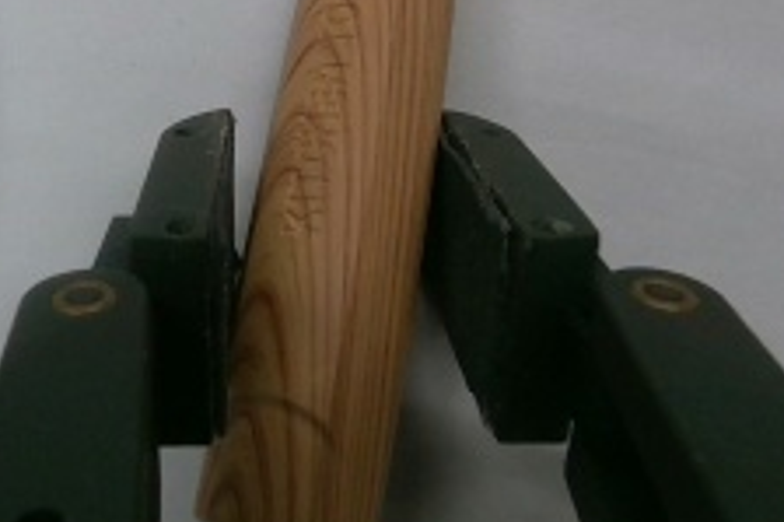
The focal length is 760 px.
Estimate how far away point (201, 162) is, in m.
0.084
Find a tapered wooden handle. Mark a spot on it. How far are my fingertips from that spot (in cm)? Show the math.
Where the fingertips would meet: pixel (348, 198), depth ~ 11.2 cm
Tapered wooden handle: pixel (355, 155), depth ~ 8.5 cm
Forward = object depth - fingertip depth = 8.5 - 11.2 = -2.7 cm
Right of the fingertips ~ -0.1 cm
Down from the fingertips ~ -0.6 cm
Distance = sqrt(forward**2 + right**2 + down**2) = sqrt((-2.7)**2 + (-0.1)**2 + (-0.6)**2) = 2.8 cm
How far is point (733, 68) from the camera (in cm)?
11.5
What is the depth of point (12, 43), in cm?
12.6
